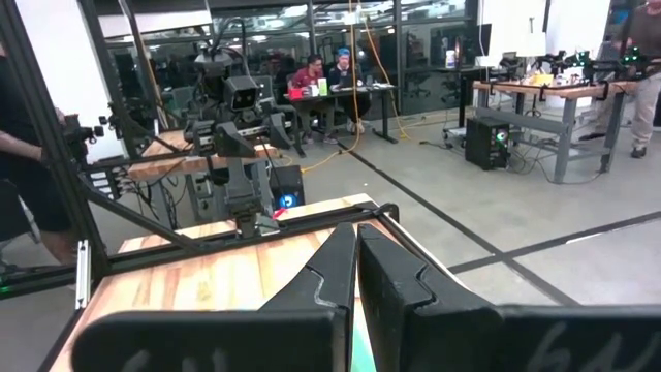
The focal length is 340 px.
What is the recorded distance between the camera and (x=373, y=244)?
0.089m

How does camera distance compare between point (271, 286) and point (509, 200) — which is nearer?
point (271, 286)

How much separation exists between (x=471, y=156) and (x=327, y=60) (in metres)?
2.397

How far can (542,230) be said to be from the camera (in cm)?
238.7

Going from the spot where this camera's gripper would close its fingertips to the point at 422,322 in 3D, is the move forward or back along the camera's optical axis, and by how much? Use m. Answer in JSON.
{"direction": "back", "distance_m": 0.052}

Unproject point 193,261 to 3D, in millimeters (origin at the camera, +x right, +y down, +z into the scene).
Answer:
(-341, 197, 851)

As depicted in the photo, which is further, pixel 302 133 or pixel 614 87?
pixel 302 133

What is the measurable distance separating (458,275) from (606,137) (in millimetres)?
2366

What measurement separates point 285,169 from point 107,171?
125.3cm

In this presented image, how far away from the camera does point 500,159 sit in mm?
3509

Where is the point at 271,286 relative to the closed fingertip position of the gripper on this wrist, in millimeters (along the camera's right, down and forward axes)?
(-136, 206, 625)

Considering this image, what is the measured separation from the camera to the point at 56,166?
70.6 cm

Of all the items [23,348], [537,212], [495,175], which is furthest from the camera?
[495,175]

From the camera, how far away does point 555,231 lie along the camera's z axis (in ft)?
7.737

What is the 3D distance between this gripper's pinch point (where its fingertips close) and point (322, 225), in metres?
0.848

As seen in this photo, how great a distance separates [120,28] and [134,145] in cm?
233.0

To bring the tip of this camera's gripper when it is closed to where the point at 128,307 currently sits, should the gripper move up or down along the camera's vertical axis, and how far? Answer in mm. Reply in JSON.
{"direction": "down", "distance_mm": 243}

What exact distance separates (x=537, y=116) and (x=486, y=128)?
18.02 inches

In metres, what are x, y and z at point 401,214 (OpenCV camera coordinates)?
(0.611, 0.255, 2.833)

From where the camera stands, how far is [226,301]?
699mm

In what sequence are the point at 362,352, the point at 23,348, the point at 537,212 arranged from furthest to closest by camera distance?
the point at 537,212 > the point at 23,348 > the point at 362,352

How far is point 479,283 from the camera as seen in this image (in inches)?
76.30

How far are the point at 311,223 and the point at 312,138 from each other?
4347 millimetres

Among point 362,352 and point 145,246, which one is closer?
point 362,352

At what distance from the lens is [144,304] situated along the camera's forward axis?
71.1cm

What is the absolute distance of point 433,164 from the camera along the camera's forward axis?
3.855 m

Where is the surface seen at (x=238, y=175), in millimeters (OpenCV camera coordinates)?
(-231, -23, 862)
